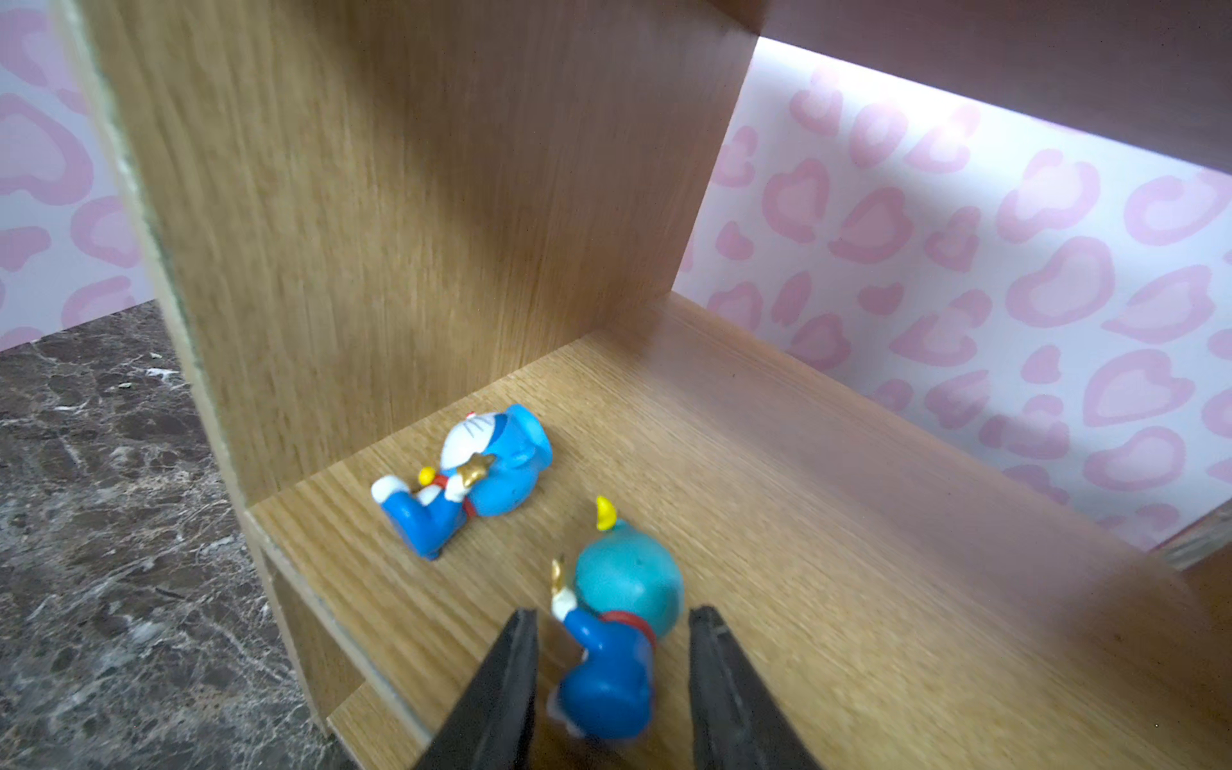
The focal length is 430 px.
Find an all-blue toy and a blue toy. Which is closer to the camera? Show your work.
All-blue toy: pixel (622, 611), depth ≈ 9.8 cm
Blue toy: pixel (498, 447), depth ≈ 12.0 cm
Comparison: 9.8 < 12.0
Answer: all-blue toy
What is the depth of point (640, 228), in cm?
22.8
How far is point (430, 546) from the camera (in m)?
0.11
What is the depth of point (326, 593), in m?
0.11
